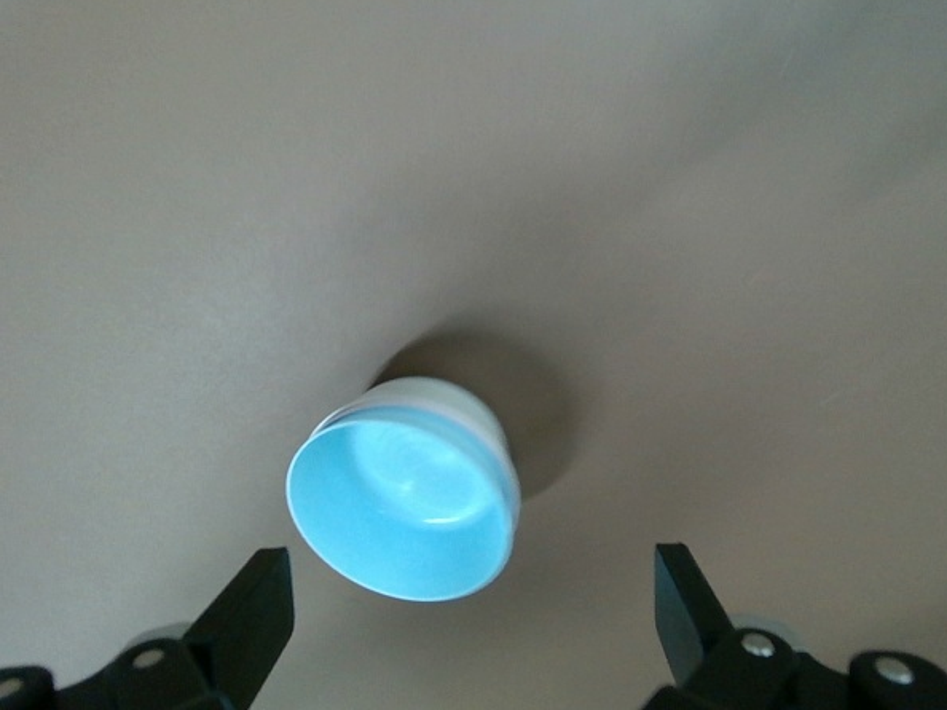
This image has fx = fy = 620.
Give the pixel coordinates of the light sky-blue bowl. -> 405,511
